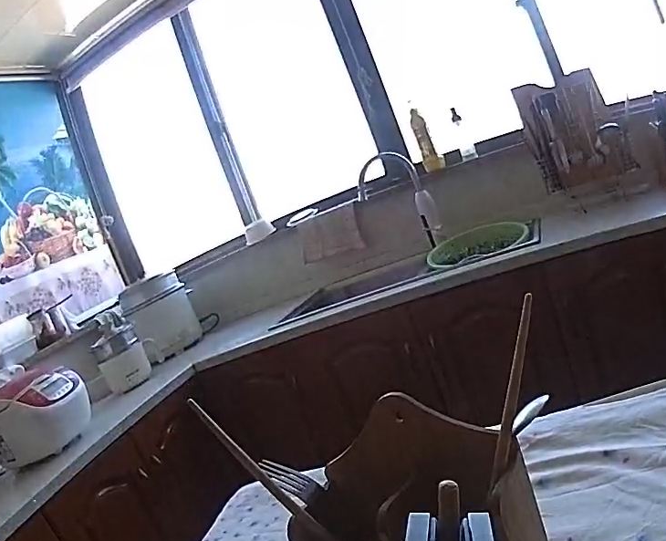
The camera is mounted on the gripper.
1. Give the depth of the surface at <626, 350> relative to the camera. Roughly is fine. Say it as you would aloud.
One hundred twenty-four centimetres
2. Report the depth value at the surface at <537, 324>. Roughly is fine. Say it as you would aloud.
One hundred thirty-one centimetres
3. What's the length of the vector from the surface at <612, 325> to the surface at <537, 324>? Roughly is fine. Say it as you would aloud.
Nineteen centimetres
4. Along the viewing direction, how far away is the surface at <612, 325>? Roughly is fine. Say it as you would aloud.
One hundred twenty-four centimetres
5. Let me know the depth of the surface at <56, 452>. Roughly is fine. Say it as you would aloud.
One hundred twenty-seven centimetres
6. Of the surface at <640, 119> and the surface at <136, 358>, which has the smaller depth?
The surface at <640, 119>
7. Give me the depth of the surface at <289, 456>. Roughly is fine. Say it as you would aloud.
One hundred sixty-five centimetres
